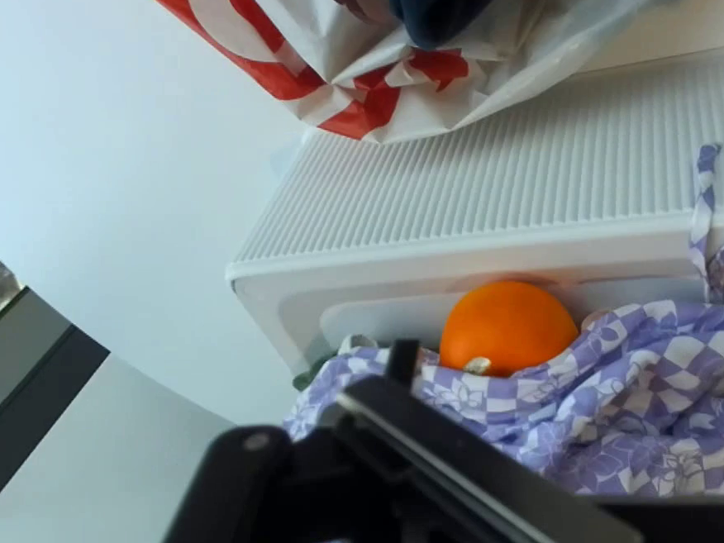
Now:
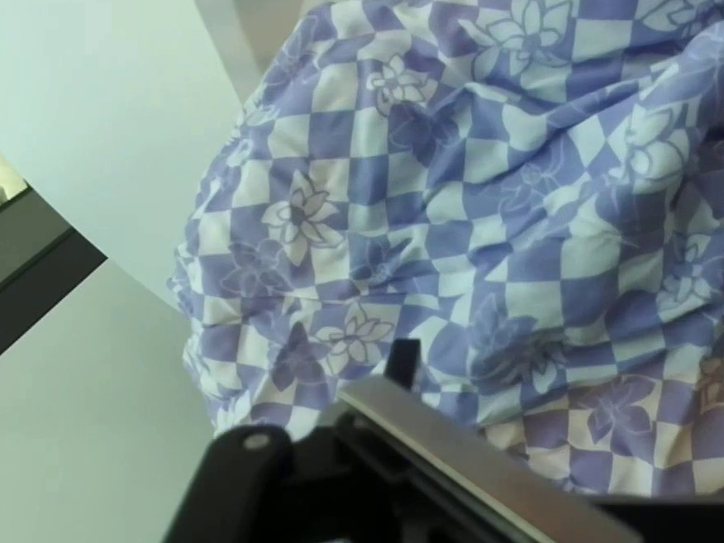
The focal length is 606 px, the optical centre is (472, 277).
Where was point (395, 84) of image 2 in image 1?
hidden
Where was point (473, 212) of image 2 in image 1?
hidden
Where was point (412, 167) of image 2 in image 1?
hidden
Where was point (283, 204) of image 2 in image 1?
hidden
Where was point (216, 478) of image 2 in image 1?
on the gripper
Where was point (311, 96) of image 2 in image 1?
hidden
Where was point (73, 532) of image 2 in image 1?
out of view
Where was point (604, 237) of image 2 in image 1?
hidden
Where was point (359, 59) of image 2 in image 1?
hidden
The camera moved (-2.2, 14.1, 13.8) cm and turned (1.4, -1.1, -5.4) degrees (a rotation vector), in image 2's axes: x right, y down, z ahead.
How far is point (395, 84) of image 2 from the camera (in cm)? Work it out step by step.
Match in image 1: hidden, so can't triangulate
Estimated depth ≈ 18.8 cm
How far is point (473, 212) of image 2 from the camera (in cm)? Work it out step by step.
Match in image 1: hidden, so can't triangulate
Estimated depth ≈ 19.1 cm
